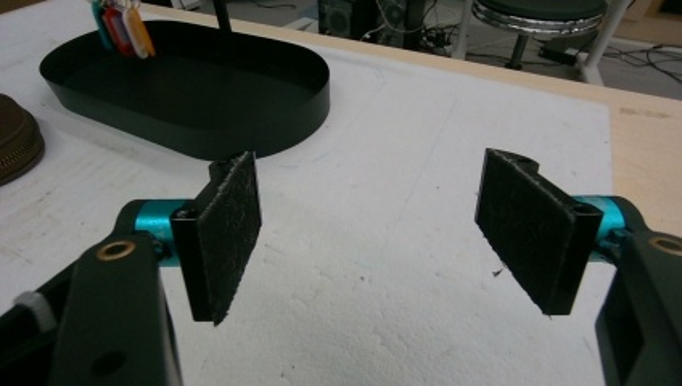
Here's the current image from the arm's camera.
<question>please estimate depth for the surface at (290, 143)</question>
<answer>27.3 cm</answer>
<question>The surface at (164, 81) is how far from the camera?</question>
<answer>35.9 cm</answer>
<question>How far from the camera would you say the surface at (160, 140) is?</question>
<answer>27.7 cm</answer>
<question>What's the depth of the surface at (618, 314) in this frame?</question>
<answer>7.0 cm</answer>
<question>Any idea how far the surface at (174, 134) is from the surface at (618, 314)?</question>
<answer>27.0 cm</answer>
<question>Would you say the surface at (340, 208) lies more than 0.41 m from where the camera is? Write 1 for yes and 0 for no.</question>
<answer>0</answer>
